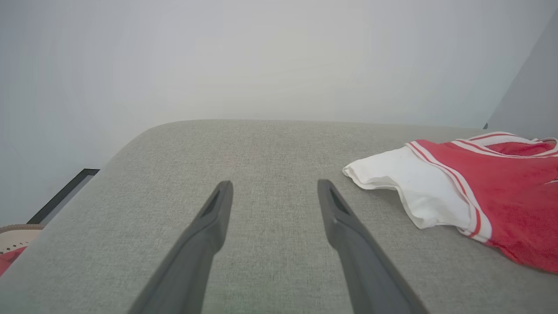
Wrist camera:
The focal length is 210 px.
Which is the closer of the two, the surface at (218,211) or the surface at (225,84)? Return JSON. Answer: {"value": "surface at (218,211)"}
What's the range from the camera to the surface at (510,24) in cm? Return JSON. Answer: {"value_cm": 45.8}
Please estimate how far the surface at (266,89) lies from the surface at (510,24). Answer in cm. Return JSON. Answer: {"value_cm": 59.7}
